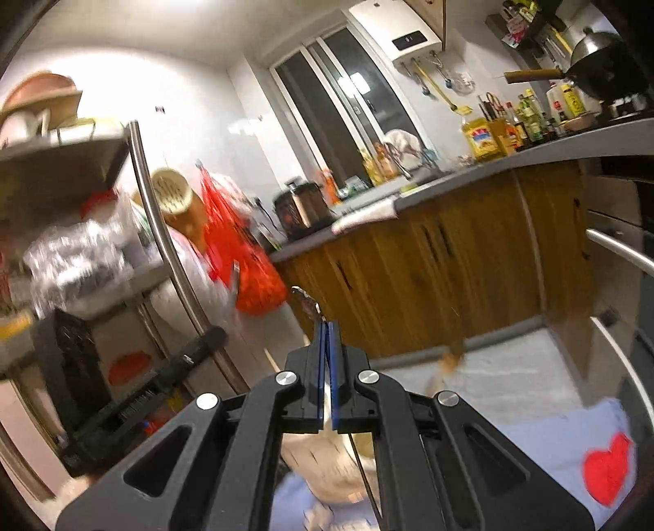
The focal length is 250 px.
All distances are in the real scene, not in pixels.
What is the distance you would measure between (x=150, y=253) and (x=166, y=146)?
25.18 inches

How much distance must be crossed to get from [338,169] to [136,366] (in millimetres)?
1637

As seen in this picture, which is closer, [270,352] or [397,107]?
[270,352]

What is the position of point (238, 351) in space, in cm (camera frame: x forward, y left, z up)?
(95.1, 34.8, -34.1)

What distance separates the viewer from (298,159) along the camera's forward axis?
59.57 inches

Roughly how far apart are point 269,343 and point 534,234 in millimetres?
1239

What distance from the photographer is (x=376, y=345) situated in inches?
46.97

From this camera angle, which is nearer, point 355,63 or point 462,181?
point 462,181

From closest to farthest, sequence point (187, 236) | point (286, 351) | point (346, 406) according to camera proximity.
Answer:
point (346, 406) → point (187, 236) → point (286, 351)

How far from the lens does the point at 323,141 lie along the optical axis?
1659mm

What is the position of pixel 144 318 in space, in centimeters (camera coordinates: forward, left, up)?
(64.5, 57.5, -16.2)

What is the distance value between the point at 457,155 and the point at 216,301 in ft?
4.508

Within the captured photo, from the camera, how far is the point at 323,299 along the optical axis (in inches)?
47.92

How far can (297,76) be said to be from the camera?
1.539m

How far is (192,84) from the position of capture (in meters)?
1.096

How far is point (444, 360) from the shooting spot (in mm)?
1067

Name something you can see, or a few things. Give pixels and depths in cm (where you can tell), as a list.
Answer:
- thin dark metal utensil [305,300]
- cream ceramic utensil holder [327,466]: 18.5 cm
- red heart [605,473]

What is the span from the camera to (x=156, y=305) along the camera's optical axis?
57.3 centimetres
